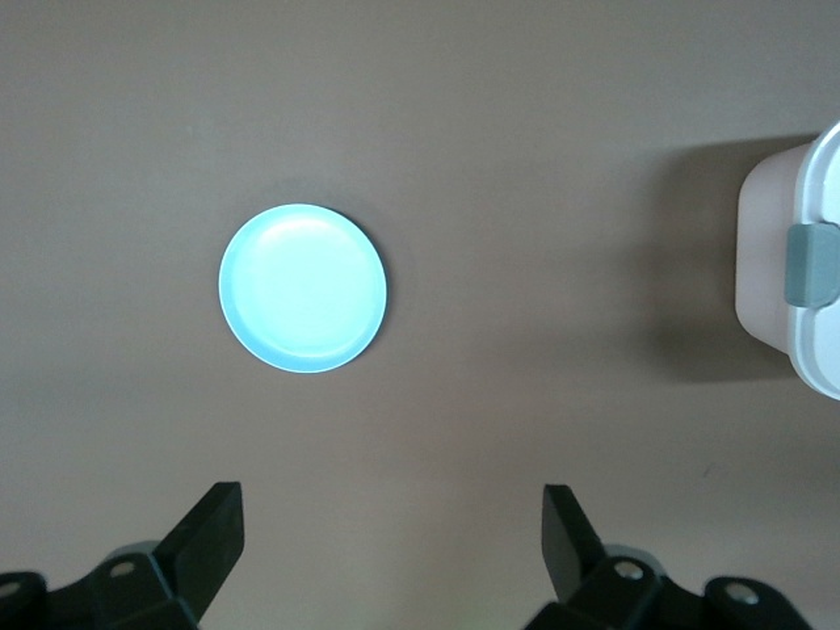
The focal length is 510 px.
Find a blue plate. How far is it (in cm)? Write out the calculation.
Position in the image: (303, 288)
Edges: (264, 211), (341, 365)
Apparent size = sqrt((341 - 264)^2 + (365 - 211)^2) = 172 px
Actual size ≈ 18.5 cm
Depth = focal length * actual size / apparent size = 510 * 18.5 / 172 = 54.9 cm
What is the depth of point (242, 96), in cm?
52.9
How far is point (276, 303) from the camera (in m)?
0.568
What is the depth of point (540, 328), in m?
0.563
